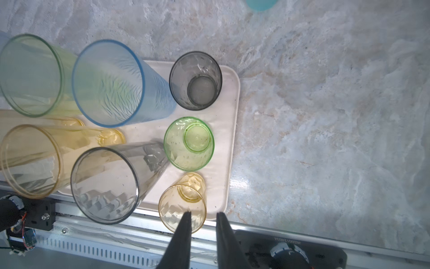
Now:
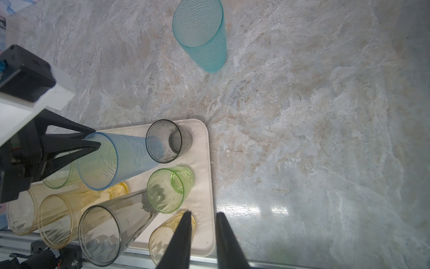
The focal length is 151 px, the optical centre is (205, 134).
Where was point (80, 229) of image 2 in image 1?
[74, 176]
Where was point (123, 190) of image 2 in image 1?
[119, 139]
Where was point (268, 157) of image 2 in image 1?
[300, 127]
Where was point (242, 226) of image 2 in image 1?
[256, 194]
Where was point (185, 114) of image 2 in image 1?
hidden
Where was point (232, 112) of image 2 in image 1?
[271, 69]
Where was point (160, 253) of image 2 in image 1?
[171, 214]
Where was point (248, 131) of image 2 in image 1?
[285, 94]
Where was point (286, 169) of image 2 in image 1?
[315, 142]
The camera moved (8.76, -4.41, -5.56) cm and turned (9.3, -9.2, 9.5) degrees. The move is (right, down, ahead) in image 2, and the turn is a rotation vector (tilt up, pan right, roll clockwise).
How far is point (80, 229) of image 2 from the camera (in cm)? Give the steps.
Same point in image 1: (74, 176)
Lens distortion: small, but non-square pixels can throw off triangulation
Depth by eye ≈ 23.8 cm
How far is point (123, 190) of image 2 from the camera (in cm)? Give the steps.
Same point in image 1: (119, 139)
Lens distortion: small
With the camera's turn undone = (119, 139) rotated by (-9.3, 9.2, -9.5) degrees = (151, 174)
Parallax in x = 151 − 123 = 28 px
Pixels from centre = 151 − 205 = -54 px
Depth = (focal length × move right − pixels from centre × move ahead) ÷ parallax = (151 × 8.76 − (-54) × (-5.56)) ÷ 28 = (1322.76 − 300.24) ÷ 28 = 1022.52 ÷ 28 = 36.5 cm
